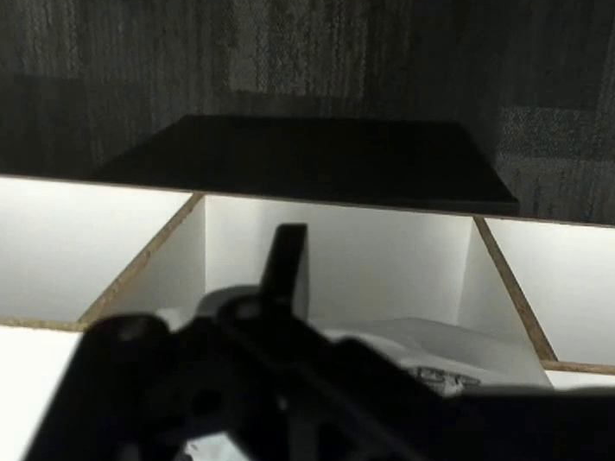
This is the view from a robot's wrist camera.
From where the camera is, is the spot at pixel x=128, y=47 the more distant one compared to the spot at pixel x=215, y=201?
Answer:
Yes.
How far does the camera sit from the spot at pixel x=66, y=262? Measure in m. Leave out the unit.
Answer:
0.729
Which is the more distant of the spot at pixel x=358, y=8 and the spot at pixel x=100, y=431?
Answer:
spot at pixel x=358, y=8
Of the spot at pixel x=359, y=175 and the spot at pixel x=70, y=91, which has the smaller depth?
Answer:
spot at pixel x=359, y=175
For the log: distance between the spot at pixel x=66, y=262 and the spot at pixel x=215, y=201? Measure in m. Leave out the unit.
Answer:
0.183
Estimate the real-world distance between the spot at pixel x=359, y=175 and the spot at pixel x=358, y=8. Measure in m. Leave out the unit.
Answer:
0.412
